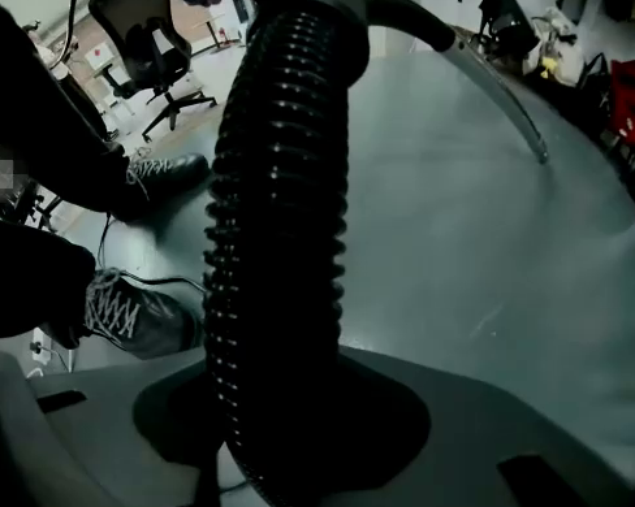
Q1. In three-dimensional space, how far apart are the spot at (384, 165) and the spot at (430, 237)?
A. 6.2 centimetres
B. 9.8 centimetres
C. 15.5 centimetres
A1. C

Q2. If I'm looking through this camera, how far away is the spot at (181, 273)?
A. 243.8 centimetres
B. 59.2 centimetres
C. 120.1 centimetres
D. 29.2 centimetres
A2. D

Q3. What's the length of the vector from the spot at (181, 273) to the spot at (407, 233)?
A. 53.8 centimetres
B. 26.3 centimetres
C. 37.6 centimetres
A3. C

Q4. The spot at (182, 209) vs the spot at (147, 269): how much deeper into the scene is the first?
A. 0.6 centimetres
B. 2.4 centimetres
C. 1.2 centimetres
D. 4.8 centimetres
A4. D

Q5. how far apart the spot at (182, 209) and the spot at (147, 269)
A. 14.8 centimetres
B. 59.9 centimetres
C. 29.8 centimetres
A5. A

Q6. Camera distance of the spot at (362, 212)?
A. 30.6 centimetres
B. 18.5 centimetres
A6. A

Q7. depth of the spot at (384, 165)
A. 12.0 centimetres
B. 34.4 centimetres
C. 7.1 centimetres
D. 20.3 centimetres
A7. B

